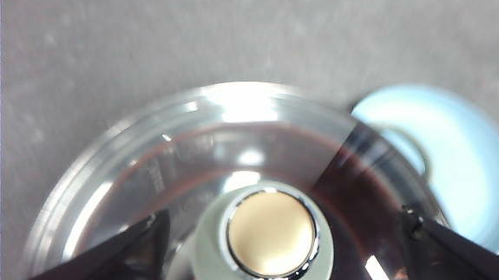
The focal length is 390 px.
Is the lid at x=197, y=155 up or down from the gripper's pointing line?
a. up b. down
b
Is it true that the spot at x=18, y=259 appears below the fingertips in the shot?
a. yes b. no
a
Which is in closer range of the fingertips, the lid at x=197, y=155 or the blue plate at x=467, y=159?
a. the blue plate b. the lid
b
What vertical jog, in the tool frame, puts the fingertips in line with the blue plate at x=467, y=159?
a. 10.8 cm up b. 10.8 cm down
b
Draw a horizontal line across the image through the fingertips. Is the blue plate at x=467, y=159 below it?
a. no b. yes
a
